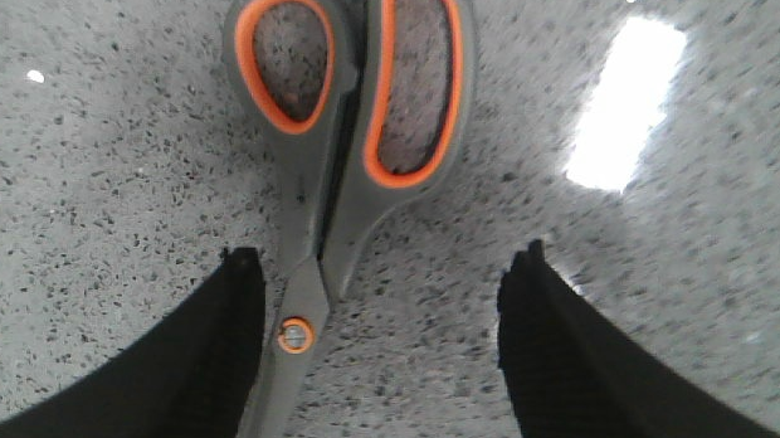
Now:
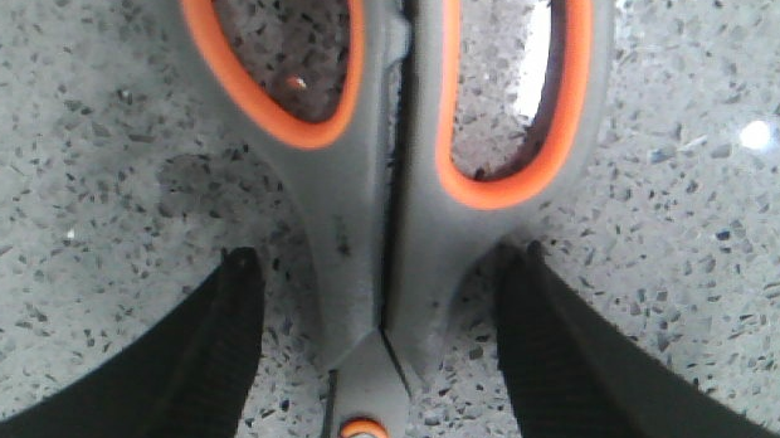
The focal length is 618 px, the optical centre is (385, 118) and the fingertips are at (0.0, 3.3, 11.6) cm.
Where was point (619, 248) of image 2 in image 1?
[479, 233]
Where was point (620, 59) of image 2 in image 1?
[486, 114]
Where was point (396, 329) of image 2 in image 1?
[327, 258]
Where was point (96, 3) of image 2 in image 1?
[188, 34]
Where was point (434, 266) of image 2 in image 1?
[354, 219]
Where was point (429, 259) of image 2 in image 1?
[351, 214]
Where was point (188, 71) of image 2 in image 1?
[231, 78]
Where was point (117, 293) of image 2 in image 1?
[160, 213]
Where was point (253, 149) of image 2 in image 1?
[260, 133]
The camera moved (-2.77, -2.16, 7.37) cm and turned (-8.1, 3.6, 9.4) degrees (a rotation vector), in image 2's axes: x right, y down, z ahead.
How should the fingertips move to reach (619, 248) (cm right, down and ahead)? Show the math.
Same point in image 1: (479, 233)
Lens distortion: small
With the camera's turn undone = (479, 233) rotated by (8.1, -3.6, -9.4) degrees = (449, 131)
Parallax in x = 449 - 619 = -170 px
Pixels from centre = 449 - 385 = 64 px
Depth = (focal length × move right - pixels from centre × move ahead) / parallax = (618 × (-2.77) - 64 × 7.37) / (-170) = (-1711.86 - 471.68) / (-170) = -2183.54 / (-170) = 12.8 cm
Right of the camera = (x - centre x) × depth / focal length = (619 - 385) × 12.8 / 618 = 4.8 cm
Down from the camera = (y - centre y) × depth / focal length = (248 - 118) × 12.8 / 618 = 2.7 cm
From the fingertips = (right, down, depth) - fingertips = (4.8, 2.7, 12.8) - (0.0, 3.3, 11.6) = (4.8, -0.6, 1.2) cm
Between the fingers? maybe
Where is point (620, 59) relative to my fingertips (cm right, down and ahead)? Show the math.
Same point in image 1: (486, 114)
Lens distortion: small
With the camera's turn undone = (486, 114) rotated by (8.1, -3.6, -9.4) degrees = (438, 13)
Parallax in x = 438 - 620 = -182 px
Pixels from centre = 438 - 385 = 53 px
Depth = (focal length × move right - pixels from centre × move ahead) / parallax = (618 × (-2.77) - 53 × 7.37) / (-182) = (-1711.86 - 390.61) / (-182) = -2102.47 / (-182) = 11.6 cm
Right of the camera = (x - centre x) × depth / focal length = (620 - 385) × 11.6 / 618 = 4.4 cm
Down from the camera = (y - centre y) × depth / focal length = (59 - 118) × 11.6 / 618 = -1.1 cm
From the fingertips = (right, down, depth) - fingertips = (4.4, -1.1, 11.6) - (0.0, 3.3, 11.6) = (4.4, -4.4, 0.0) cm
Between the fingers? no
